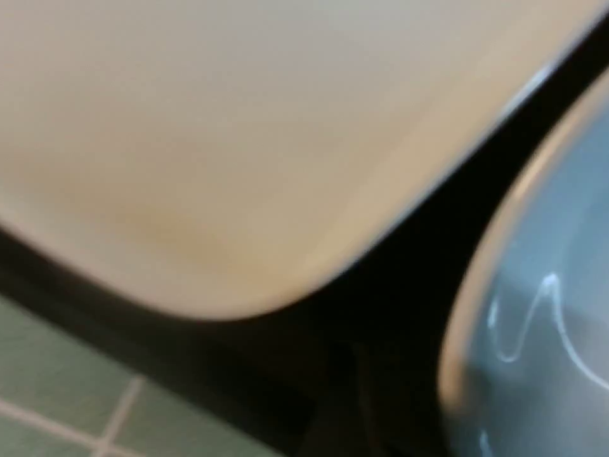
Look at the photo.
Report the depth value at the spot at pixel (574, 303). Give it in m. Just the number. 0.13
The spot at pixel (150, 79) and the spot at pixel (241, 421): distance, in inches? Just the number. 3
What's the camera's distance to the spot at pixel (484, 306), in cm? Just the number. 11
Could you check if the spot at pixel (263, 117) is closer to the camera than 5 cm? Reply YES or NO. NO
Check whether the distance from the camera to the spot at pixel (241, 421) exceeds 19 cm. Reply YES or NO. NO
